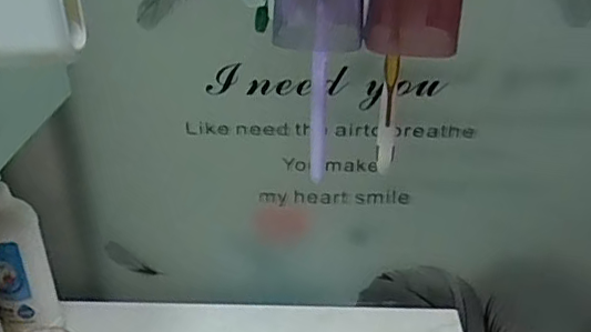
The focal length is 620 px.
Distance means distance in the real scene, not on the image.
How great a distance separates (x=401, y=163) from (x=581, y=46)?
0.21 m

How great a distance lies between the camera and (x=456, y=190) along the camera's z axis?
658 mm

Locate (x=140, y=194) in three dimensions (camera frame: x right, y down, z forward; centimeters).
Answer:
(-17.7, 3.3, 70.3)

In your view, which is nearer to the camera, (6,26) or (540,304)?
(6,26)

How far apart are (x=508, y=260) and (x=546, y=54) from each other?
0.24m

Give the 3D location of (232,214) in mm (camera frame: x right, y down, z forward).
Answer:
(-72, 55, 699)

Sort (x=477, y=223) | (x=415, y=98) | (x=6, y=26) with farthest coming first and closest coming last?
(x=477, y=223), (x=415, y=98), (x=6, y=26)

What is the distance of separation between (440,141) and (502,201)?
4.40 inches

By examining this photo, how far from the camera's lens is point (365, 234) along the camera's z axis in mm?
691

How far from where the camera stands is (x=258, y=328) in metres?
0.67

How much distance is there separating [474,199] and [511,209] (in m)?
0.05

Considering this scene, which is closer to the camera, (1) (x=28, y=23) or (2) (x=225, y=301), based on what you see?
(1) (x=28, y=23)

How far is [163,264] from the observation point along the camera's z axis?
2.403ft

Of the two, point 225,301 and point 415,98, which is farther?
point 225,301

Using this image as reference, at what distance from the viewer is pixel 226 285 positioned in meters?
0.74

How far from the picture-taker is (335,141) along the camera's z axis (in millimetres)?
632

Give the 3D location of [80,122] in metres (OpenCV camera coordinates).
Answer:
(-0.232, -0.047, 0.664)

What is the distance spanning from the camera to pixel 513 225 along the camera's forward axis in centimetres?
68.7

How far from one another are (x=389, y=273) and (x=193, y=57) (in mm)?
332

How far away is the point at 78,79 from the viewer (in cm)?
64.5

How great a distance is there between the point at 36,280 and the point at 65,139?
151mm

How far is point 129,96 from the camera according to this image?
0.64 meters

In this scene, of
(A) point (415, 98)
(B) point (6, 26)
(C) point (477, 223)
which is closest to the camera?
(B) point (6, 26)
